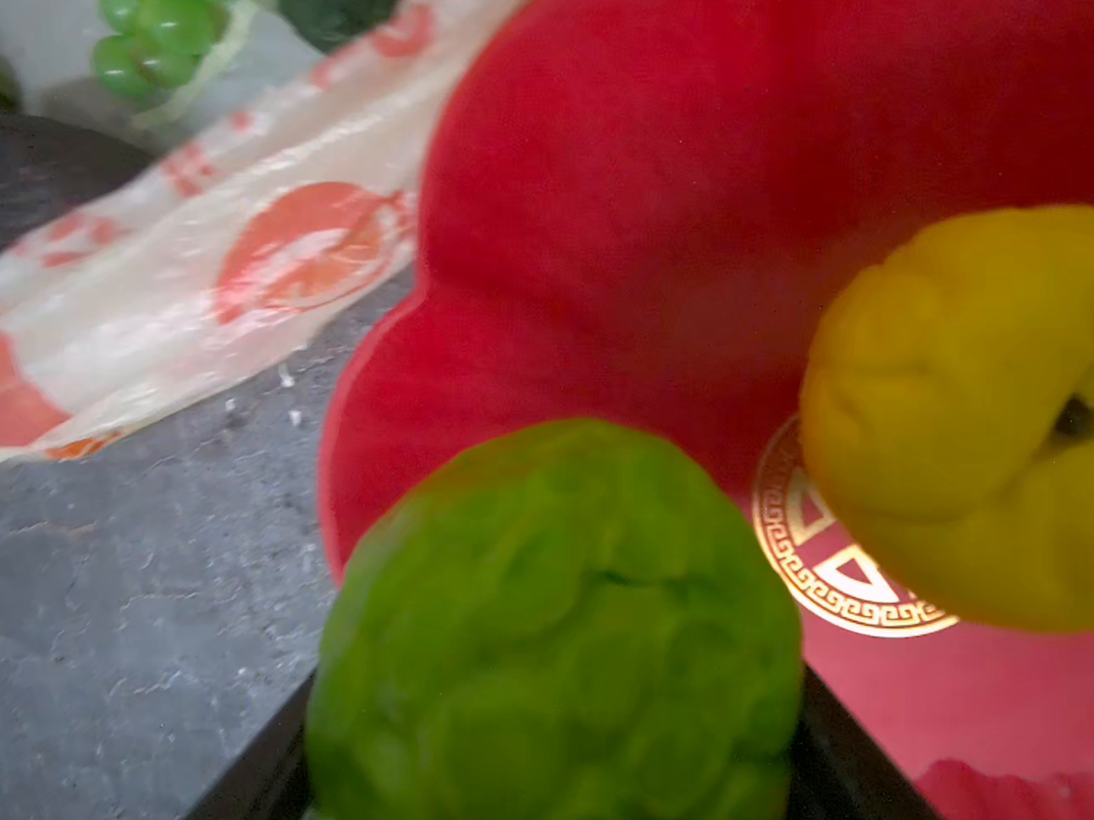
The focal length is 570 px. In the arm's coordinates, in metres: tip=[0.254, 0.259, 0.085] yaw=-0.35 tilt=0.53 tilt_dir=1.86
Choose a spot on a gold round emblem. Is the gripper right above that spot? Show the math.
Gold round emblem: at (829, 572)
Going straight down, the gripper lands at: (651, 524)
Error right in the image ≈ 0.047 m
Error up in the image ≈ -0.007 m
Image right, in the arm's axes = (cos(yaw), sin(yaw)) = (cos(-0.35), sin(-0.35)) = (0.939, -0.343)
Image up, in the arm's axes = (-sin(yaw), cos(yaw)) = (0.343, 0.939)
Move = error right * image right + error up * image up = 0.047 * (0.939, -0.343) + (-0.007) * (0.343, 0.939) = (0.042, -0.023) m
Target = tip + move = (0.254, 0.259) + (0.042, -0.023) = (0.296, 0.236) m
Length of the move = sqrt(0.042^2 + (-0.023)^2) = 0.048 m
Lined up (within 0.02 m)? 0.048 >= 0.02, so no
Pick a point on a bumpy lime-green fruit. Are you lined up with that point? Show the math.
Bumpy lime-green fruit: at (558, 689)
Going straight down, the gripper lands at: (651, 524)
Error right in the image ≈ 0.010 m, ignoring height (the point only appears left of the landing spot because of the viewpoint)
Error up in the image ≈ 0.016 m, ignoring height (the point only appears below the landing spot because of the viewpoint)
Image right, in the arm's axes = (cos(yaw), sin(yaw)) = (cos(-0.35), sin(-0.35)) = (0.939, -0.343)
Image up, in the arm's axes = (-sin(yaw), cos(yaw)) = (0.343, 0.939)
Move = error right * image right + error up * image up = 0.010 * (0.939, -0.343) + 0.016 * (0.343, 0.939) = (0.015, 0.012) m
Target = tip + move = (0.254, 0.259) + (0.015, 0.012) = (0.269, 0.271) m
Length of the move = sqrt(0.015^2 + 0.012^2) = 0.019 m
Lined up (within 0.02 m)? 0.019 < 0.02, so yes
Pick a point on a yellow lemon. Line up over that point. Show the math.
Yellow lemon: at (1060, 431)
Going straight down, the gripper lands at: (651, 524)
Error right in the image ≈ 0.073 m
Error up in the image ≈ 0.038 m
Image right, in the arm's axes = (cos(yaw), sin(yaw)) = (cos(-0.35), sin(-0.35)) = (0.939, -0.343)
Image up, in the arm's axes = (-sin(yaw), cos(yaw)) = (0.343, 0.939)
Move = error right * image right + error up * image up = 0.073 * (0.939, -0.343) + 0.038 * (0.343, 0.939) = (0.082, 0.011) m
Target = tip + move = (0.254, 0.259) + (0.082, 0.011) = (0.336, 0.270) m
Length of the move = sqrt(0.082^2 + 0.011^2) = 0.083 m
Already lined up (within 0.02 m)? 0.083 >= 0.02, so no
